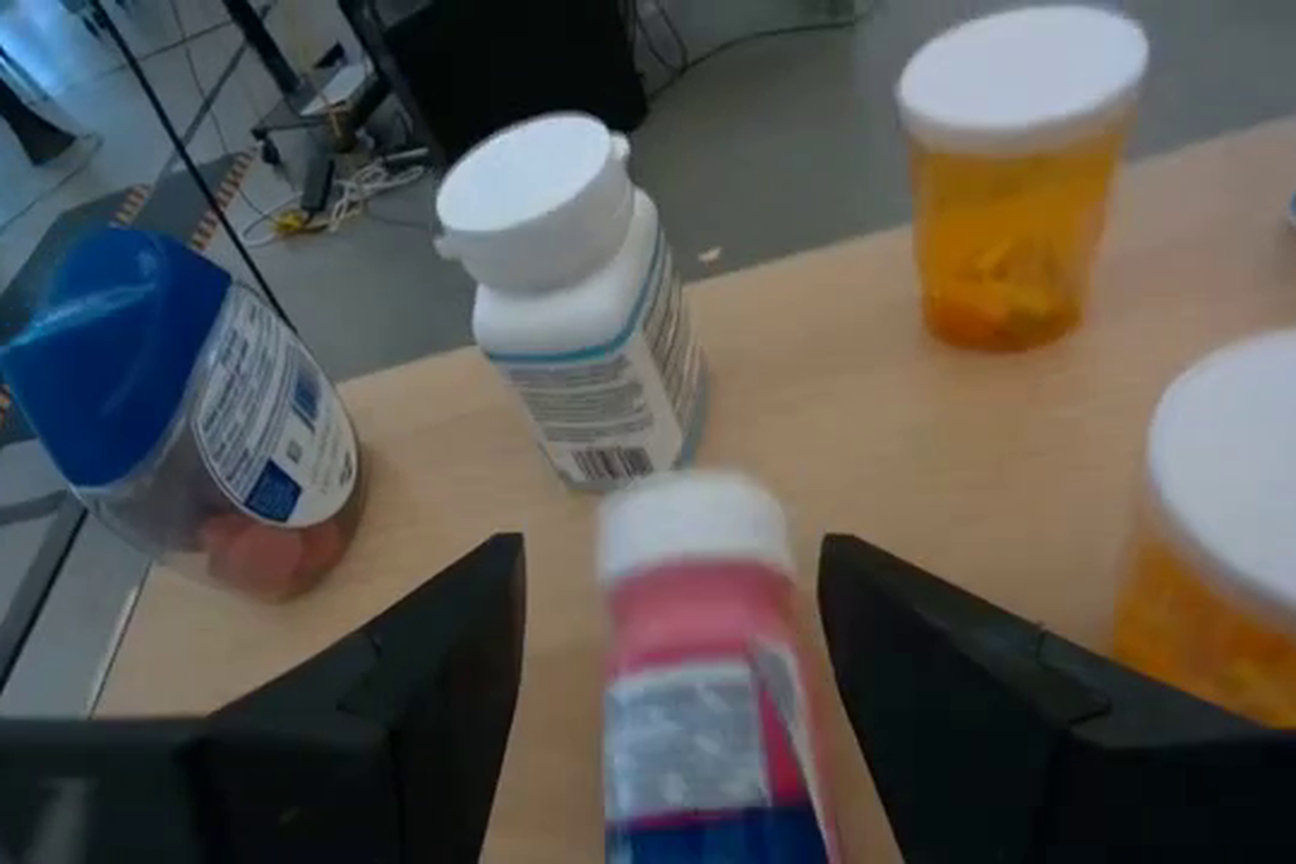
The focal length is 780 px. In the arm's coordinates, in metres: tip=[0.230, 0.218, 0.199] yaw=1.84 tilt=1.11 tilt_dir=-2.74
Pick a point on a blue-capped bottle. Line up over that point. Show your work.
Blue-capped bottle: at (176, 397)
Spot straight below the gripper: (746, 747)
Offset right in the picture ≈ -0.109 m
Offset up in the picture ≈ 0.062 m
Picture right, in the arm's axes = (cos(yaw), sin(yaw)) = (cos(1.84), sin(1.84)) = (-0.266, 0.964)
Picture up, in the arm's axes = (-sin(yaw), cos(yaw)) = (-0.964, -0.266)
Move = offset right × picture right + offset up × picture up = -0.109 × (-0.266, 0.964) + 0.062 × (-0.964, -0.266) = (-0.031, -0.122) m
Target = tip + move = (0.230, 0.218) + (-0.031, -0.122) = (0.199, 0.096) m
Distance to move = √((-0.031)² + (-0.122)²) = 0.126 m
Lined up already (within 0.02 m)? 0.126 ≥ 0.02, so no
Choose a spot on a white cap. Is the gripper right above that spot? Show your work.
White cap: at (1023, 80)
Spot straight below the gripper: (746, 747)
Offset right in the picture ≈ 0.077 m
Offset up in the picture ≈ 0.095 m
Picture right, in the arm's axes = (cos(yaw), sin(yaw)) = (cos(1.84), sin(1.84)) = (-0.266, 0.964)
Picture up, in the arm's axes = (-sin(yaw), cos(yaw)) = (-0.964, -0.266)
Move = offset right × picture right + offset up × picture up = 0.077 × (-0.266, 0.964) + 0.095 × (-0.964, -0.266) = (-0.112, 0.049) m
Target = tip + move = (0.230, 0.218) + (-0.112, 0.049) = (0.118, 0.267) m
Distance to move = √((-0.112)² + 0.049²) = 0.122 m
Lined up (within 0.02 m)? 0.122 ≥ 0.02, so no
